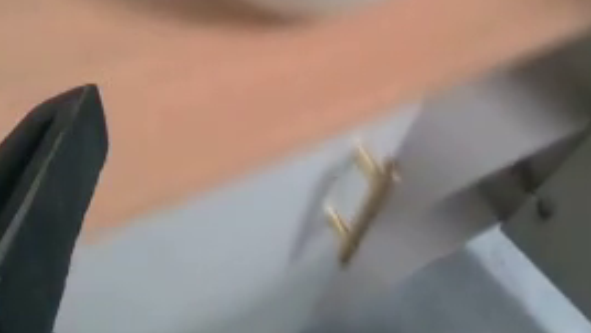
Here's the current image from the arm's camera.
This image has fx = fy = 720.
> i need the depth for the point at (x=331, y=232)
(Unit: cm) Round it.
51cm
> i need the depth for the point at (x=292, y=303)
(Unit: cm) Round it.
63cm
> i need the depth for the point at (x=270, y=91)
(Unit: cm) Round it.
30cm
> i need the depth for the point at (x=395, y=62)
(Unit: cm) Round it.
32cm
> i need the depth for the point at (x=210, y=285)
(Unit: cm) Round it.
45cm
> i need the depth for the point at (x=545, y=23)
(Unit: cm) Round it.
35cm
